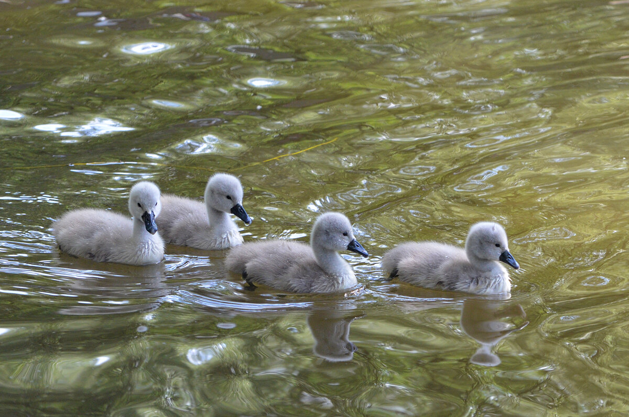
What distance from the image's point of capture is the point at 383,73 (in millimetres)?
18547

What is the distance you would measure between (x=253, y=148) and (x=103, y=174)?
6.05 feet

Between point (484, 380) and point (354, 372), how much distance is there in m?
0.64

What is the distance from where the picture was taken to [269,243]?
1023cm

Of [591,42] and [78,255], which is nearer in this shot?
[78,255]

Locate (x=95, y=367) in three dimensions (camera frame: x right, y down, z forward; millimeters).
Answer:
(-1060, 769, 7555)

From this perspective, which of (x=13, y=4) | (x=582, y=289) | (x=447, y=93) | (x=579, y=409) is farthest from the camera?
(x=13, y=4)

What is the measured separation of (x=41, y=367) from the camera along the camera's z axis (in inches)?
297

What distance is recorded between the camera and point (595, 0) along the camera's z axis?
75.4ft

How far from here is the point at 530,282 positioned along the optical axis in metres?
9.84

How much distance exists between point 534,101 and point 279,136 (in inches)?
122

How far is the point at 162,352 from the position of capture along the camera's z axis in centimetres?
791

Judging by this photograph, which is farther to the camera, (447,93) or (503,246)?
(447,93)

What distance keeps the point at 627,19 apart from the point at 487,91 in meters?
4.90

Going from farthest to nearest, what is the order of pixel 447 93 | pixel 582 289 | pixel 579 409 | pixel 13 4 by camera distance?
pixel 13 4 → pixel 447 93 → pixel 582 289 → pixel 579 409

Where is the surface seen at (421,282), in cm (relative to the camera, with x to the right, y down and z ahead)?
(68, 47, 986)

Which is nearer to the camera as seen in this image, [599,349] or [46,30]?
[599,349]

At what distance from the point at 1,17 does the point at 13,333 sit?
13.3 meters

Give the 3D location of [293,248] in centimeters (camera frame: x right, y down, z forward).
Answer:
(-13, 26, 1014)

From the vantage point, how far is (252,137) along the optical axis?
49.4 feet

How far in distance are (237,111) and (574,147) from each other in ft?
12.4

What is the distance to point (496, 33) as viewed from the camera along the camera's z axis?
2062cm

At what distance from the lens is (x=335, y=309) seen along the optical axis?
361 inches
